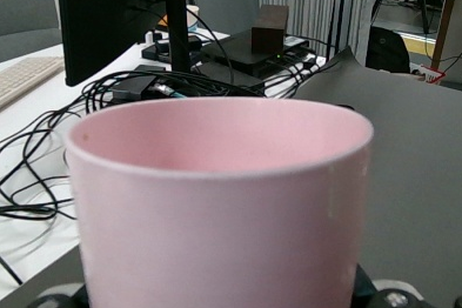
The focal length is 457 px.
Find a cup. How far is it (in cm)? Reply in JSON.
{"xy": [221, 225], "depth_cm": 8.0}
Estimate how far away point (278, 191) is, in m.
0.081
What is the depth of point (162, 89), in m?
0.902
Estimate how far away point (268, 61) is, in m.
1.139
